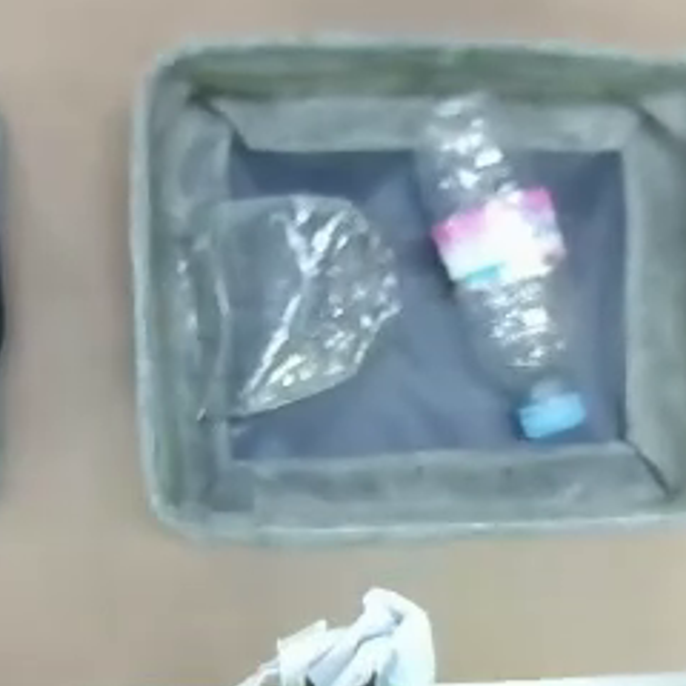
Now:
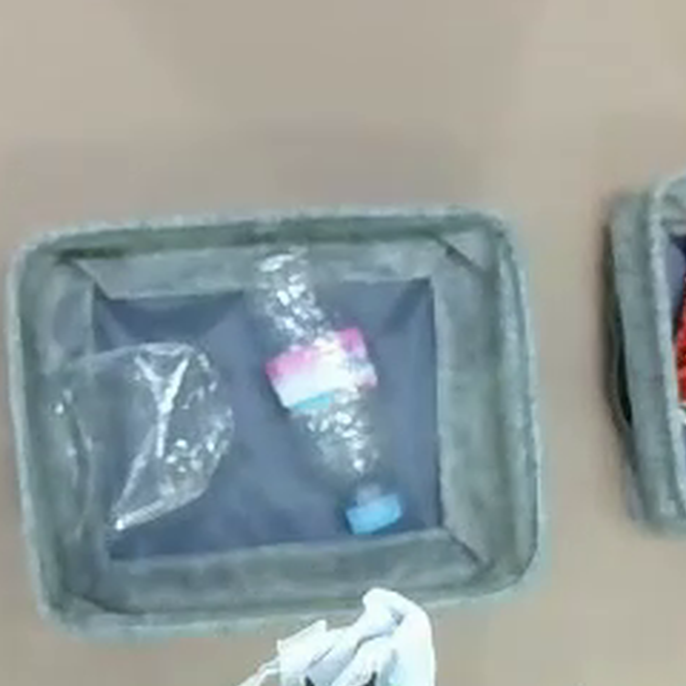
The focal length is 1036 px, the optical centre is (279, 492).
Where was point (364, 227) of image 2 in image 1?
[555, 79]
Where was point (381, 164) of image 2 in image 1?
[563, 26]
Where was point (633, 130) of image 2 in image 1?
out of view
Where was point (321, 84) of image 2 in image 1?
out of view
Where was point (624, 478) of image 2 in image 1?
out of view
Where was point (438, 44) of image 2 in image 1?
out of view
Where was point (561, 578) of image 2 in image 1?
out of view
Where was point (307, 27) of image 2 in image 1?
out of view
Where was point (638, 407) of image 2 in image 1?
out of view
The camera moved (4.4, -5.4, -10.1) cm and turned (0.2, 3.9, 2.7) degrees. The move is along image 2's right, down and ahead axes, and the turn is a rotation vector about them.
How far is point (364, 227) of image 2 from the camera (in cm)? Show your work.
In image 1: (555, 79)
Lens distortion: too large to triangulate
Estimated depth ≈ 57.0 cm
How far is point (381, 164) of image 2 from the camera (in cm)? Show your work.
In image 1: (563, 26)
Lens distortion: too large to triangulate
Estimated depth ≈ 62.6 cm
